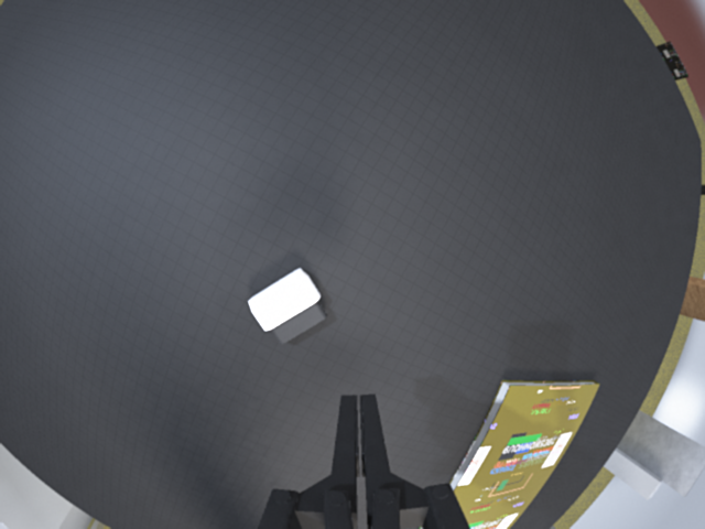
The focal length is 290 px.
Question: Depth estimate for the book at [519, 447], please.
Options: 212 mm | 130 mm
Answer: 212 mm

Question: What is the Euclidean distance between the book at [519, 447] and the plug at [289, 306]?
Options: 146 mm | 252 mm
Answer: 252 mm

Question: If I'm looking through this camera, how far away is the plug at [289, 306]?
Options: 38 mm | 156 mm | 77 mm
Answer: 156 mm

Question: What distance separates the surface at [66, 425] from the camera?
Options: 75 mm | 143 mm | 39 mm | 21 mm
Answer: 143 mm

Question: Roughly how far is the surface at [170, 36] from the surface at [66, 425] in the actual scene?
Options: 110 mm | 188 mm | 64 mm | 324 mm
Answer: 324 mm

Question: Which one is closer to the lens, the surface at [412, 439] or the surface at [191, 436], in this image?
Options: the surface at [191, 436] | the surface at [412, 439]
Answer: the surface at [191, 436]

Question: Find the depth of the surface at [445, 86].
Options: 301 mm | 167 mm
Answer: 167 mm

